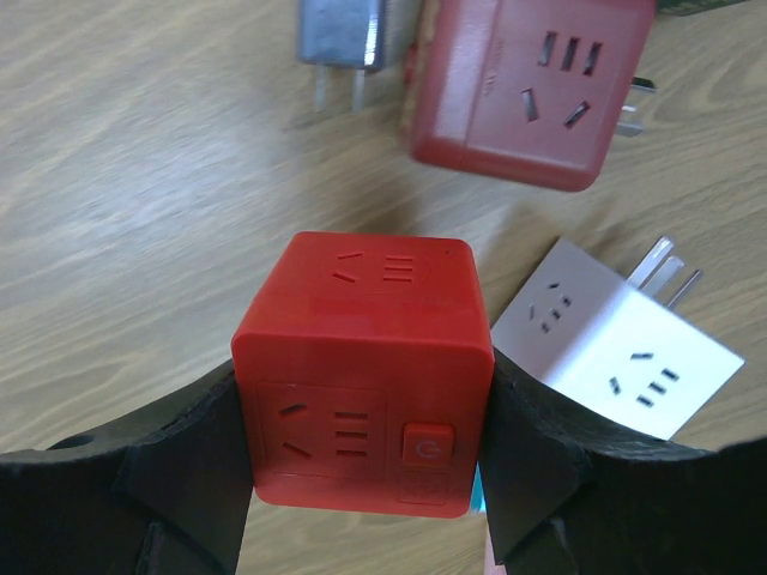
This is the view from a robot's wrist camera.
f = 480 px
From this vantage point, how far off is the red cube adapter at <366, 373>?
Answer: 105 millimetres
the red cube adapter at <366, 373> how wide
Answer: 58 millimetres
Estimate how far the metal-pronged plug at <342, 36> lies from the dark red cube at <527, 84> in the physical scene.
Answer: 61 millimetres
